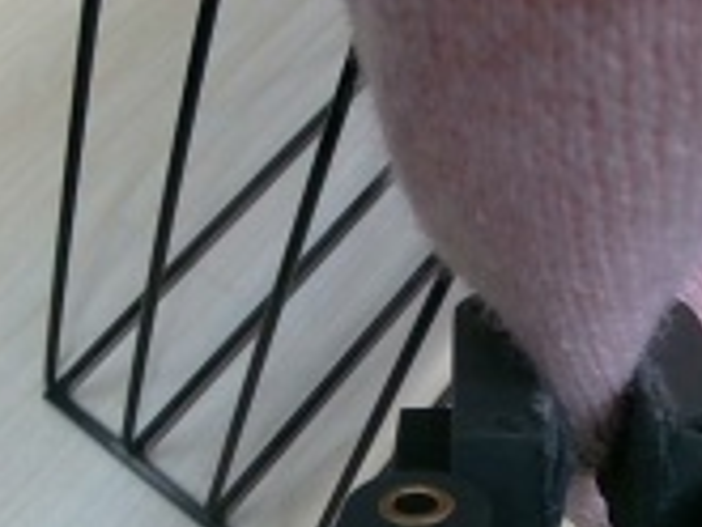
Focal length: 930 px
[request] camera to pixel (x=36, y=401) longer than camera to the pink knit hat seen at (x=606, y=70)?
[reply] yes
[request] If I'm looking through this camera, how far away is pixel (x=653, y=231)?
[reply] 3.0 inches
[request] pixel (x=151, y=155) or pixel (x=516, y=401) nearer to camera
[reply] pixel (x=516, y=401)
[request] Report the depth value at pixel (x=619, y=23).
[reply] 2.5 inches
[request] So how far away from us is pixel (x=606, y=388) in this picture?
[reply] 3.5 inches
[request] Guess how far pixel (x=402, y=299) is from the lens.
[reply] 11.9 inches
